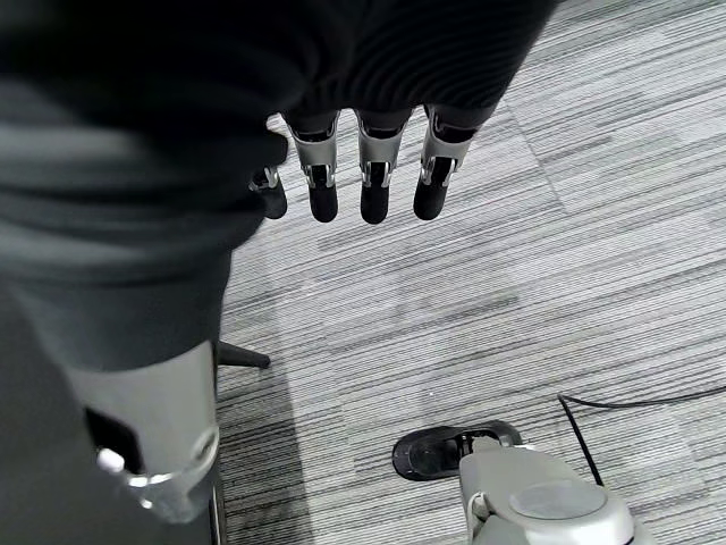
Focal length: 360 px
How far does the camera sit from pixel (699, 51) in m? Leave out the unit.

0.644

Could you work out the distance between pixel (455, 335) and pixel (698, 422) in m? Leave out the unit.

0.332

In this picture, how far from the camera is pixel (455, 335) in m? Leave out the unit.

0.584

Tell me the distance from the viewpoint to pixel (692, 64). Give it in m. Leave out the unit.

0.640

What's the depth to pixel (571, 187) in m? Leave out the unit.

0.618

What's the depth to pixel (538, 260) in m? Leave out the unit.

0.592

